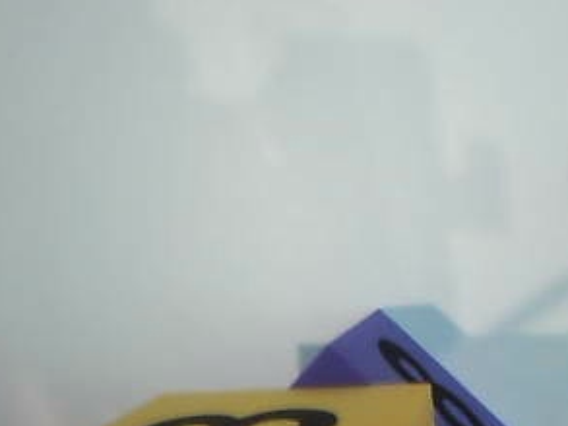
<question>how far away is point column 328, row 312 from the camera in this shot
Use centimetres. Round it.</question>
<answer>~20 cm</answer>
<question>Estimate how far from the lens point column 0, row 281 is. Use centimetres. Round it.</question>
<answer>~23 cm</answer>
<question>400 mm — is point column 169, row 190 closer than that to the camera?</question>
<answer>yep</answer>
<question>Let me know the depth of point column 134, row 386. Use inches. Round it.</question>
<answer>~9 in</answer>
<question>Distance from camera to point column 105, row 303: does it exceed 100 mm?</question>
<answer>yep</answer>
